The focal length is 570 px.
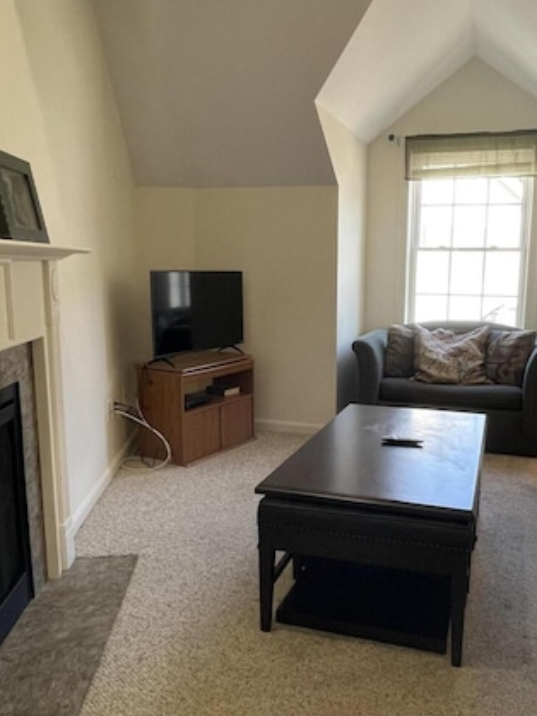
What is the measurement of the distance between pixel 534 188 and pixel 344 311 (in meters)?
1.80

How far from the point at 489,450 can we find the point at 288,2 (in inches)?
116

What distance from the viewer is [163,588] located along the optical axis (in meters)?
2.33

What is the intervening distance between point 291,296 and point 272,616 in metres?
2.52

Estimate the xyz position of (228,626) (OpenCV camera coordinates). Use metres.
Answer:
(-0.13, 0.96, 2.04)

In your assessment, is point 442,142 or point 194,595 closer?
point 194,595

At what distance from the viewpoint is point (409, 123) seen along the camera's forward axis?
461 centimetres

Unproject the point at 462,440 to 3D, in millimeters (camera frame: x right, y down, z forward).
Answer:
(854, 359, 2390)

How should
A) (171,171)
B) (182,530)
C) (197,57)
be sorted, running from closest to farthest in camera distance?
(182,530), (197,57), (171,171)

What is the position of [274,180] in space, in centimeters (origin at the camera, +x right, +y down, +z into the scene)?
(7, -122, 402)

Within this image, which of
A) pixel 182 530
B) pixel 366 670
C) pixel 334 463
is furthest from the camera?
pixel 182 530

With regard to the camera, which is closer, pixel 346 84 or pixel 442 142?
pixel 346 84

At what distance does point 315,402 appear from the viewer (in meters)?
4.22

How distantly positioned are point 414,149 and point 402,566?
12.2 feet

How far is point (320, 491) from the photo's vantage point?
6.18 feet

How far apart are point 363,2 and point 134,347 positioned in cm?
248

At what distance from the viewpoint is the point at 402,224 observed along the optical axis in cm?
477

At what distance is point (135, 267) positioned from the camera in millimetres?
4058

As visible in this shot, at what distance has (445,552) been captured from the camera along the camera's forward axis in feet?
5.70

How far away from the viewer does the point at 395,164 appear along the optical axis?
15.5ft

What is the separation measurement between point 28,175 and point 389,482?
180cm

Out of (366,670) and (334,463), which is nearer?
(366,670)

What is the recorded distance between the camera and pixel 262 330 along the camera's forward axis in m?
4.28
